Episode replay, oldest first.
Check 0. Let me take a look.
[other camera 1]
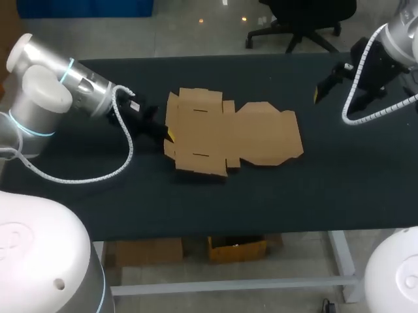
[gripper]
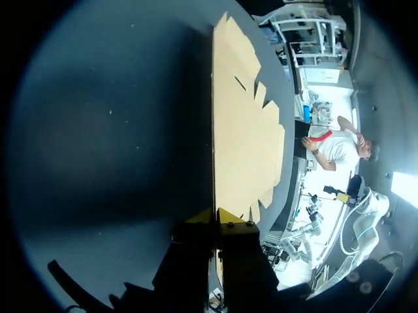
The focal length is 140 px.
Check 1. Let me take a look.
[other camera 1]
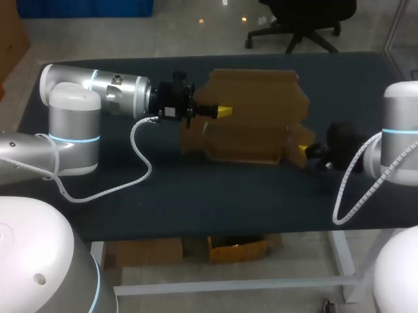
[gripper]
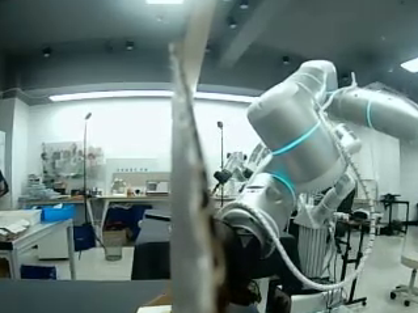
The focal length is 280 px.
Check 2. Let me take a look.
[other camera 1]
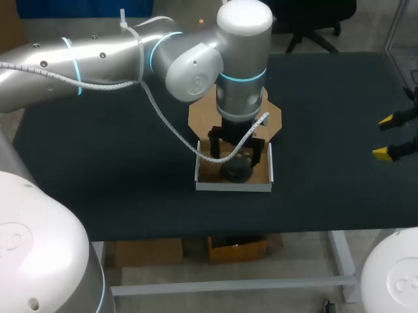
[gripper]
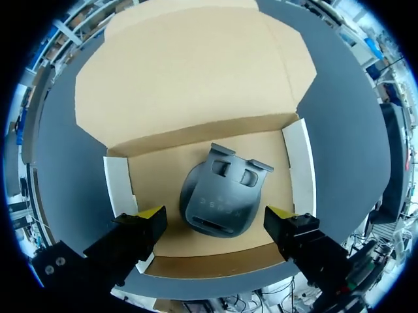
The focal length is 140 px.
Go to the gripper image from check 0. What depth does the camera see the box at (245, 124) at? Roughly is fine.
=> Estimated at 20 centimeters.
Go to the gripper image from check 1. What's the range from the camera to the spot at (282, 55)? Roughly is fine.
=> That's 459 centimeters.
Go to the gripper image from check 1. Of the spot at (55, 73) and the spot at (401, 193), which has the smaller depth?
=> I'd say the spot at (55, 73).
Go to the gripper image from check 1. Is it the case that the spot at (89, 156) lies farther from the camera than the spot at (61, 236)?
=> yes
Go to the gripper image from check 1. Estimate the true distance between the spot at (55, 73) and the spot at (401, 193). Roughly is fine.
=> Roughly 692 centimeters in a straight line.
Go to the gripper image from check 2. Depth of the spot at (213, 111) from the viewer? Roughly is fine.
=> Somewhere near 11 centimeters.
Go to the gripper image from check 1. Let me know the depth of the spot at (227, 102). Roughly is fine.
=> About 501 centimeters from the camera.
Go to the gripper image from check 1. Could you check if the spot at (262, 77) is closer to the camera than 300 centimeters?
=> no
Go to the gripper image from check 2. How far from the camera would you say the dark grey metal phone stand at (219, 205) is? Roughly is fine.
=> Approximately 12 centimeters.
